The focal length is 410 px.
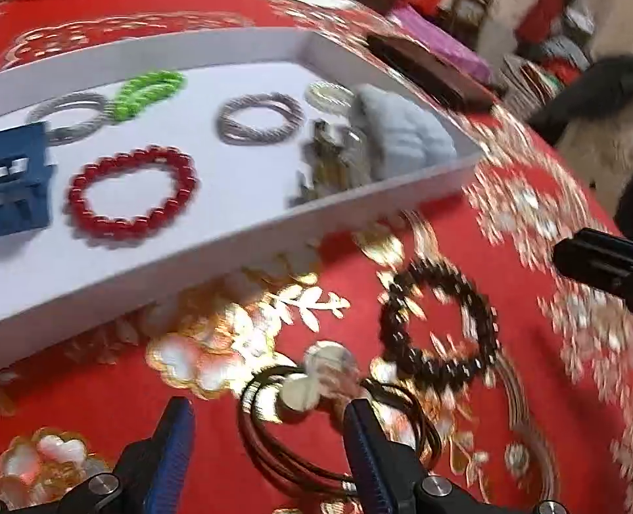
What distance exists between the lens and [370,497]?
0.080 meters

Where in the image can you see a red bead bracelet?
(133, 191)

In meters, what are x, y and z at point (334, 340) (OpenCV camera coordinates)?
(0.008, 0.035, 0.170)

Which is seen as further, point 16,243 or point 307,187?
point 307,187

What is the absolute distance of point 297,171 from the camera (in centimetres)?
23.5

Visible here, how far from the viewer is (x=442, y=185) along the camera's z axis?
0.812ft

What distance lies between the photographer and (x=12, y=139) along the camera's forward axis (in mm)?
153

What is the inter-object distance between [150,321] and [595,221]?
0.420 meters

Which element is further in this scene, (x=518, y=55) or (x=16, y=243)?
(x=518, y=55)

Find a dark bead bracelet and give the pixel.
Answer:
(437,321)

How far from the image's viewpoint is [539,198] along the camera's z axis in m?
0.328

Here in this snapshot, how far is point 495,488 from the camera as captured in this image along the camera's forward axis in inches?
5.66

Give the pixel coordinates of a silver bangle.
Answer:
[261,117]

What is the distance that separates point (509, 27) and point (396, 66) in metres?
3.439

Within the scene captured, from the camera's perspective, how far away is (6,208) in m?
0.143

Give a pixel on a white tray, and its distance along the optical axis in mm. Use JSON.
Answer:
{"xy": [158, 274], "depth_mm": 141}

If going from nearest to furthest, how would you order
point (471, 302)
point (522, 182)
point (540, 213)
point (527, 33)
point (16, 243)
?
point (16, 243), point (471, 302), point (540, 213), point (522, 182), point (527, 33)

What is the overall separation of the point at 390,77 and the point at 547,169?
210 millimetres

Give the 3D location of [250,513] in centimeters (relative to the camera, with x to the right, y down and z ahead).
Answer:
(-2.0, 8.5, 11.5)

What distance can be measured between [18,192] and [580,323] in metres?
0.333

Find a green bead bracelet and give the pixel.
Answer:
(148, 89)

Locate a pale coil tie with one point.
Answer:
[328, 96]

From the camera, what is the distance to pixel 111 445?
115mm
